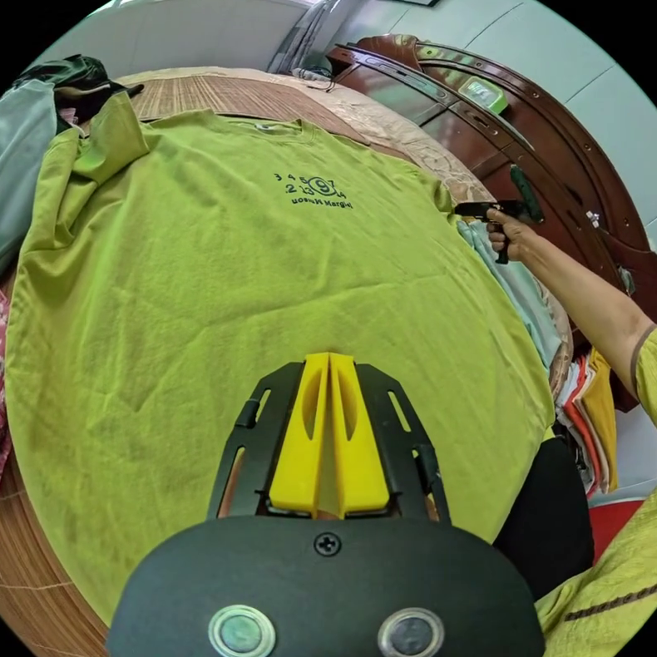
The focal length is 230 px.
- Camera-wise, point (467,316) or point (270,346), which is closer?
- point (270,346)
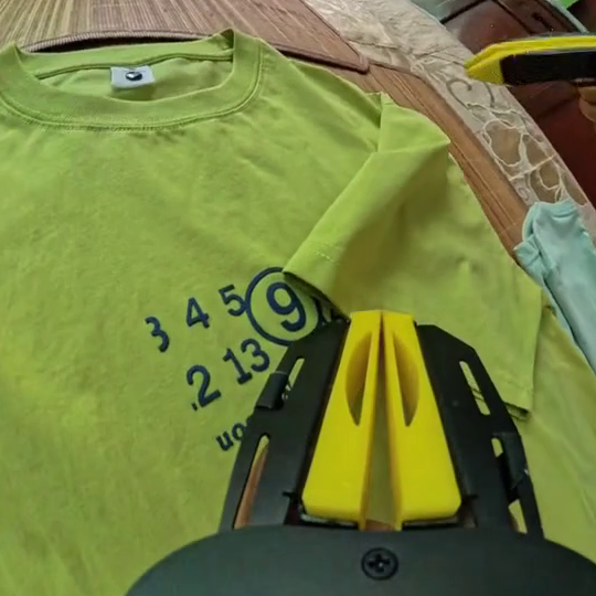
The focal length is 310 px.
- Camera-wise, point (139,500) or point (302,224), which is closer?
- point (139,500)
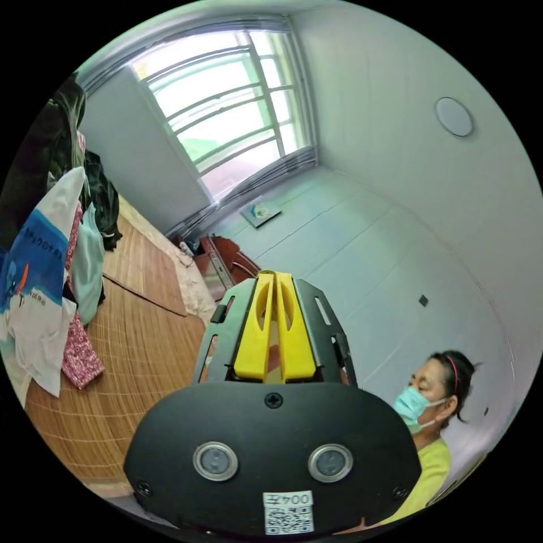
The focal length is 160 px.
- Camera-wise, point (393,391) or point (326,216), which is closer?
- point (393,391)
